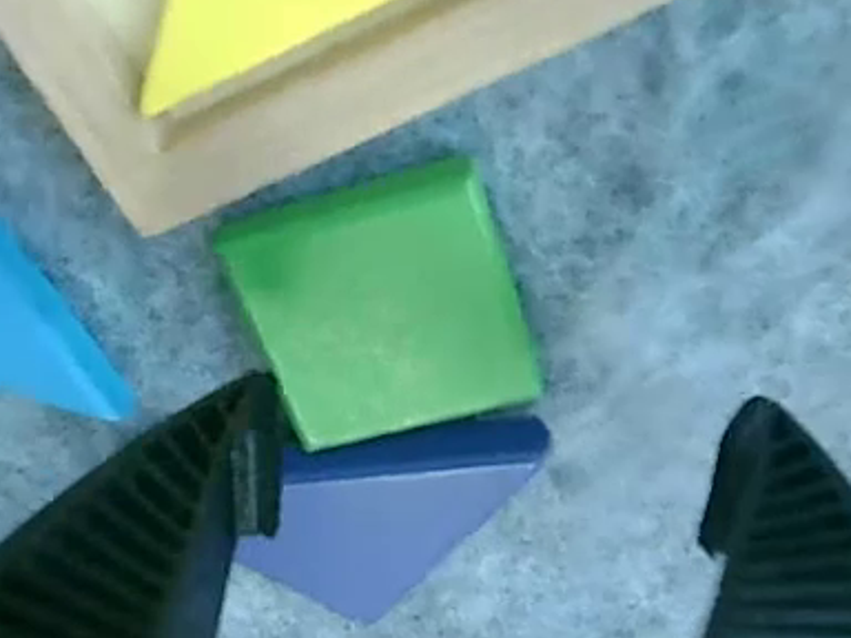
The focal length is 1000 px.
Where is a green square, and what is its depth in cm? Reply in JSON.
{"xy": [375, 289], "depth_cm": 12.9}
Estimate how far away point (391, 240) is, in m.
0.125
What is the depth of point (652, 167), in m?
0.127
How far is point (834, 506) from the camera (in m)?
0.095
